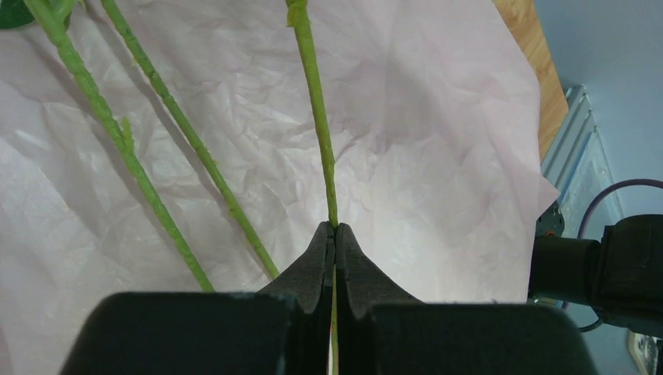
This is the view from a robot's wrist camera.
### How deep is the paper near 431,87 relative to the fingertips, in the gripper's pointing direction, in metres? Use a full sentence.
Measured along the approach axis, the fingertips are short of the paper near 431,87 by 0.150 metres.

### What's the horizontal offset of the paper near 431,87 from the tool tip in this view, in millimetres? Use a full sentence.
With respect to the gripper tips, the lateral displacement of the paper near 431,87 is 75 millimetres to the right.

